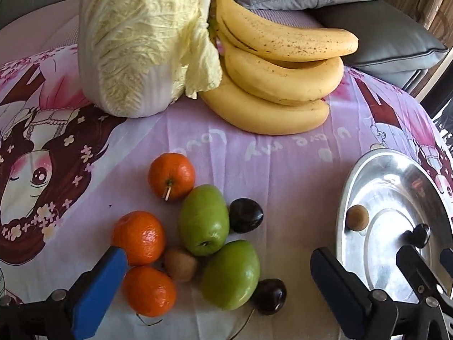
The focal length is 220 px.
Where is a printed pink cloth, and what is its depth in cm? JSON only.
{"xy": [36, 173], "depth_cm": 16.9}
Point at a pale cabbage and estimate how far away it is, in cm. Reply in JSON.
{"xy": [147, 49], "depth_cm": 12.2}
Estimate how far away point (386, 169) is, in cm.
20.2
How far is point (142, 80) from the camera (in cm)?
14.9
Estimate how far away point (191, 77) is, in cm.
14.1
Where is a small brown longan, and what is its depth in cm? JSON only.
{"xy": [358, 215], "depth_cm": 16.9}
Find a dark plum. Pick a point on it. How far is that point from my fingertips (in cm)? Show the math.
Where the fingertips would meet: at (217, 243), depth ≈ 13.1 cm
Dark plum: at (247, 215), depth ≈ 16.2 cm
Forward = object depth - fingertip depth = 16.2 - 13.1 = 3.1 cm
Right of the fingertips ≈ 2.2 cm
Down from the fingertips ≈ -1.3 cm
Distance = sqrt(forward^2 + right^2 + down^2) = sqrt(3.1^2 + 2.2^2 + (-1.3)^2) = 4.0 cm
